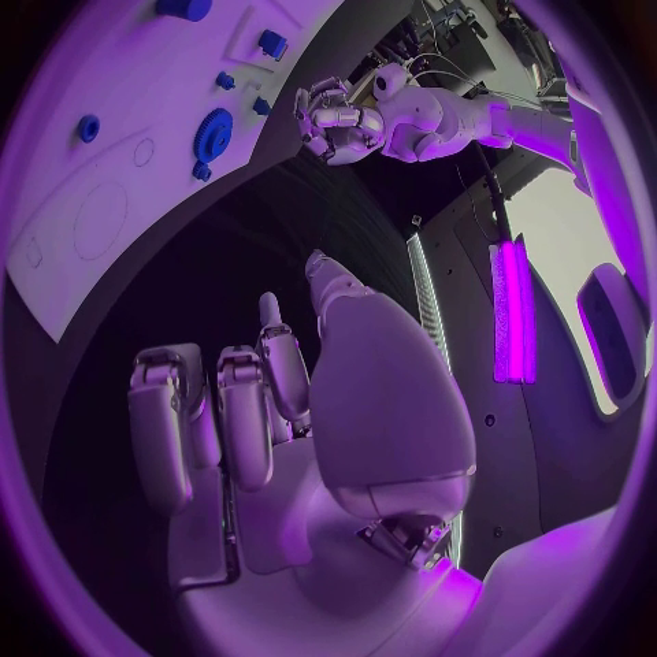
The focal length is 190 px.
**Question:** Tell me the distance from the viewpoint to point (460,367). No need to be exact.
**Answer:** 1258 millimetres.

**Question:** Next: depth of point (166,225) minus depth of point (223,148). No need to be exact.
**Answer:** 28 millimetres.

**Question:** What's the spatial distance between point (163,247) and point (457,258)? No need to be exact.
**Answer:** 2410 millimetres.

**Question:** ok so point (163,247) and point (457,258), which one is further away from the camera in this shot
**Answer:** Point (457,258).

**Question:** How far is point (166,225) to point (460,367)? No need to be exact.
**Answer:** 1766 millimetres.

